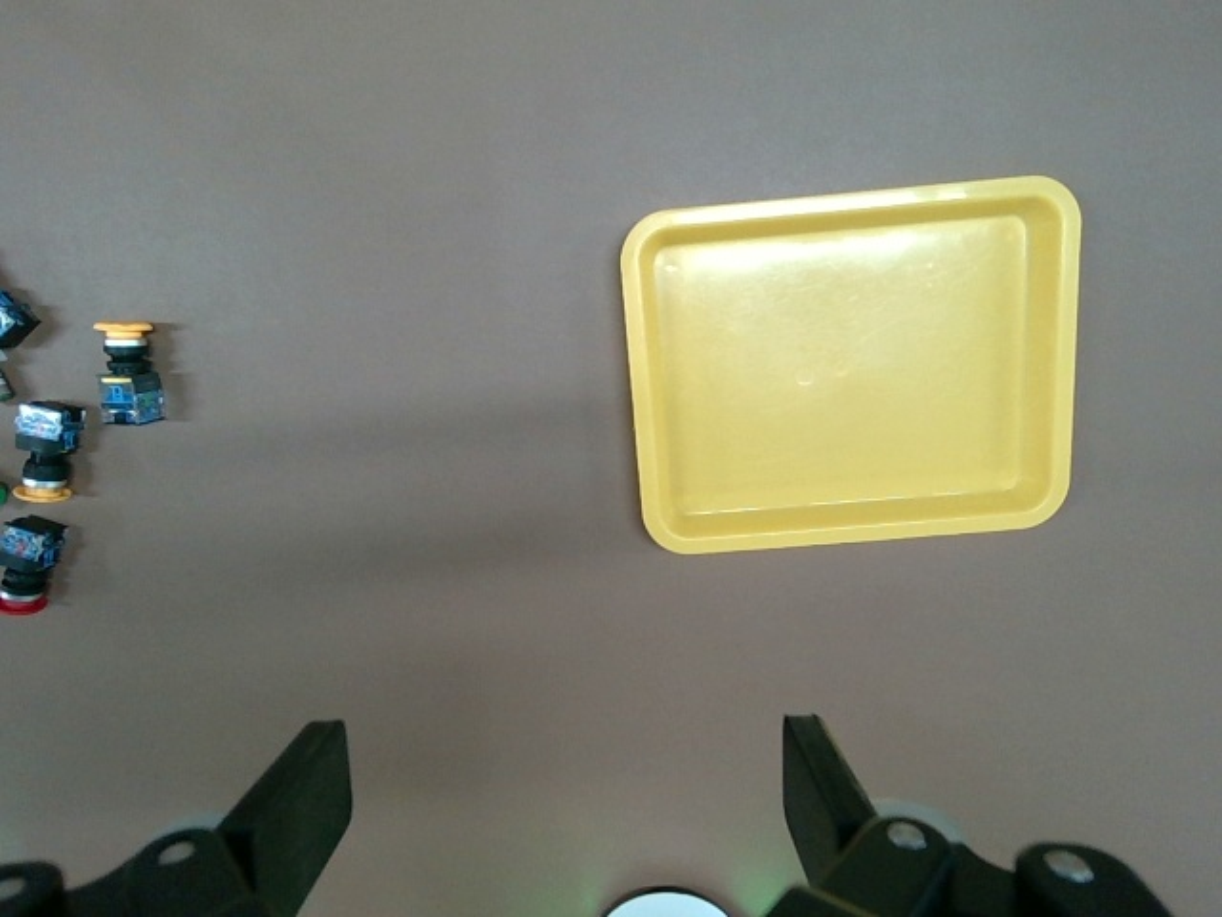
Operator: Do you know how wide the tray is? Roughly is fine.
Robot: It's about 0.33 meters across.
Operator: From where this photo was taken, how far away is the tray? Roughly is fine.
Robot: Roughly 0.58 meters.
